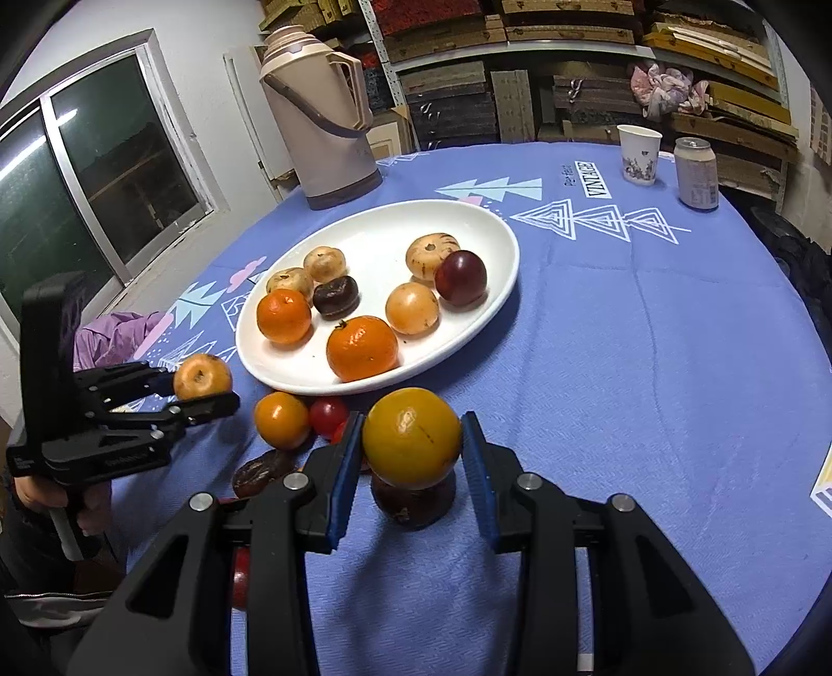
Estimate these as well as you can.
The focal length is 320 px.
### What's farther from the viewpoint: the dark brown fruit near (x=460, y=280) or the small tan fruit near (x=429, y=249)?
the small tan fruit

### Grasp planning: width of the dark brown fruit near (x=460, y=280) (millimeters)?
approximately 38 millimeters

